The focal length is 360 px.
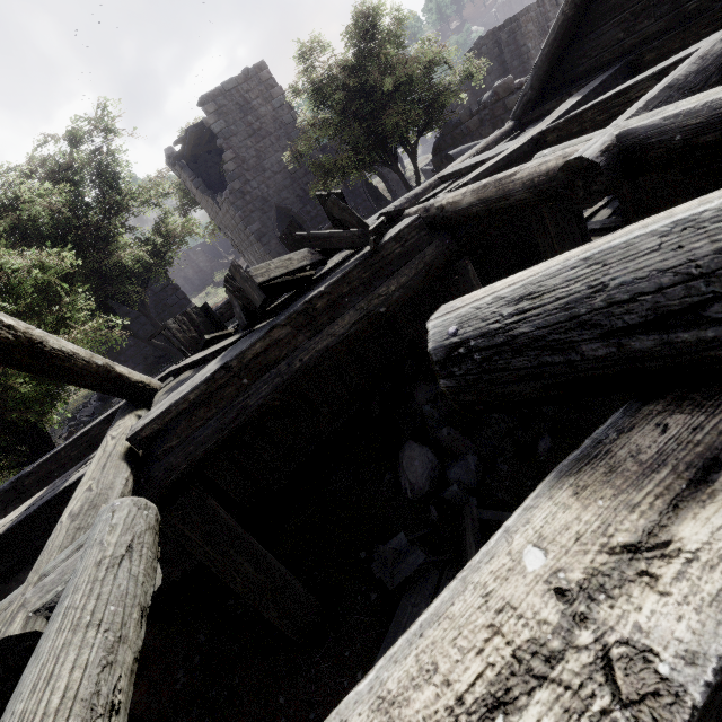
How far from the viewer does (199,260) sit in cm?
4981

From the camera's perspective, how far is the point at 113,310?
12.6 meters

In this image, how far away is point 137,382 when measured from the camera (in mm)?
5031

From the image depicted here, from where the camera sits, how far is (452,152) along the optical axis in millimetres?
9805

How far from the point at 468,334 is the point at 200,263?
182 feet

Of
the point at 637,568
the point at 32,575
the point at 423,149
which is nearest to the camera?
the point at 637,568

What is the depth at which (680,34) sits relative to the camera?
5.14 meters

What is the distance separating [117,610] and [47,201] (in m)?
11.4

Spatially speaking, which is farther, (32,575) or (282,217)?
(282,217)

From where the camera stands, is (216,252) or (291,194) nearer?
(291,194)

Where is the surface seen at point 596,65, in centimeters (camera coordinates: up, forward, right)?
(513, 627, 409)

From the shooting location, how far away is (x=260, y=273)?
405 cm

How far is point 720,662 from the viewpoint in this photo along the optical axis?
0.53m

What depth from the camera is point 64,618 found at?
1535 millimetres

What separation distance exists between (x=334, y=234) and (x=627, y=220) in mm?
6694

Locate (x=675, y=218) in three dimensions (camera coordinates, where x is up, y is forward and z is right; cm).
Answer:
(34, 85, 74)

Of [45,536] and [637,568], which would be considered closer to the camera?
[637,568]

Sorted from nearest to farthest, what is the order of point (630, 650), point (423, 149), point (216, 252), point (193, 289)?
point (630, 650)
point (193, 289)
point (216, 252)
point (423, 149)

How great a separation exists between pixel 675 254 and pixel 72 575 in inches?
108

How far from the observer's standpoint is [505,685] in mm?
626

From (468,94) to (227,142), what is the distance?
50.1ft

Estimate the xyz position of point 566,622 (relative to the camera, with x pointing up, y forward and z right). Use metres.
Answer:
(-0.47, 0.65, 0.37)

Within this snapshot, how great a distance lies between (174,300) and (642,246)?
65.2ft
